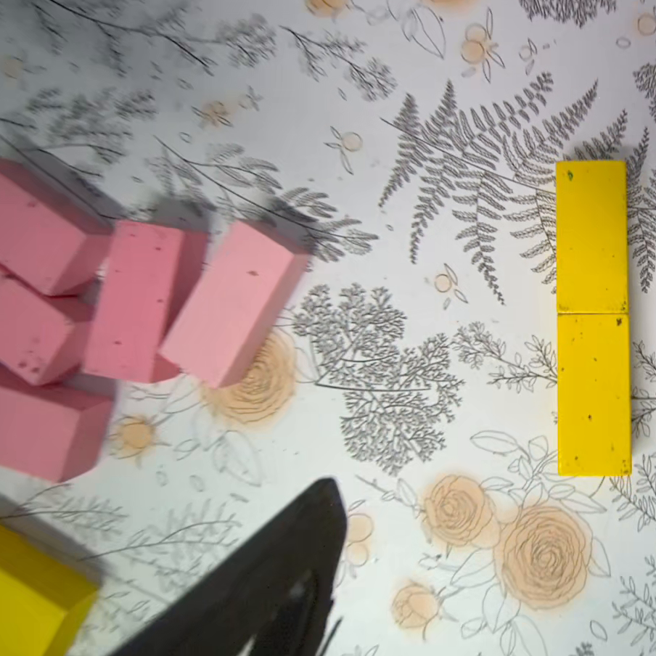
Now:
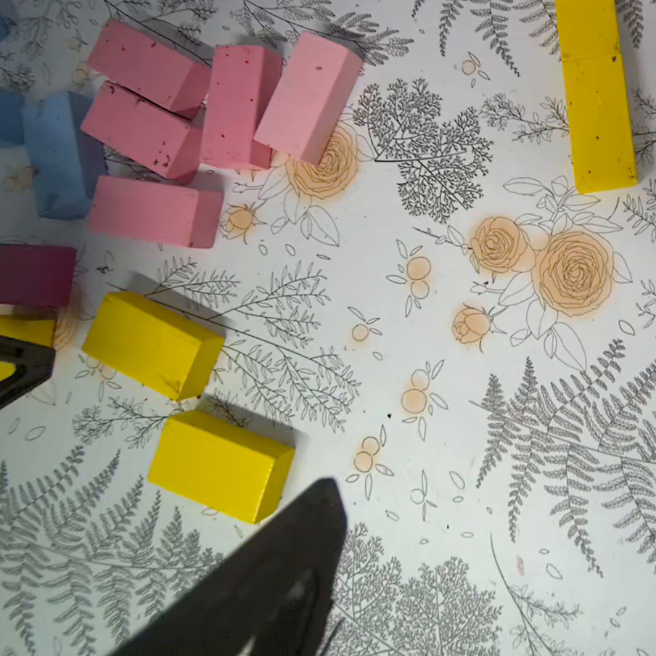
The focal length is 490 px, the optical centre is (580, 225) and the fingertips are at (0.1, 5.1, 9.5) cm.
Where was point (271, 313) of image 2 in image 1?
[166, 561]
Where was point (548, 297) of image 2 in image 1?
[511, 582]
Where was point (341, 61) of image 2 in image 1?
[282, 268]
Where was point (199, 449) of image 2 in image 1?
out of view
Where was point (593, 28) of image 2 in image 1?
[599, 279]
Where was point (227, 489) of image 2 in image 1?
out of view
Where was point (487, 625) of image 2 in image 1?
out of view
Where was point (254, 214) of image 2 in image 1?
[154, 431]
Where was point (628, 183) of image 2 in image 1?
[618, 471]
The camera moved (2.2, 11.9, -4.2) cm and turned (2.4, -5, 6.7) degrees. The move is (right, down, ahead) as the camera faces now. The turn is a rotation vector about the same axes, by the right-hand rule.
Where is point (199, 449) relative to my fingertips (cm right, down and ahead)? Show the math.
In image 1: out of view, so can't triangulate
Depth ≈ 24.0 cm
Right of the camera ≈ -18.8 cm
Down from the camera ≈ 10.3 cm
Offset = (right, down, depth) - fingertips = (-18.8, 10.3, 24.0) - (0.1, 5.1, 9.5) = (-18.9, 5.2, 14.5) cm
Is that point where the fingertips would close? no
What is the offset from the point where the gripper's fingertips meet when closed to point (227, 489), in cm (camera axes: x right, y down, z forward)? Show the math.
In image 1: out of view, so can't triangulate
Depth ≈ 23.6 cm
Right of the camera ≈ -17.1 cm
Down from the camera ≈ 11.9 cm
Offset = (right, down, depth) - fingertips = (-17.1, 11.9, 23.6) - (0.1, 5.1, 9.5) = (-17.2, 6.8, 14.1) cm
Is that point where the fingertips would close? no
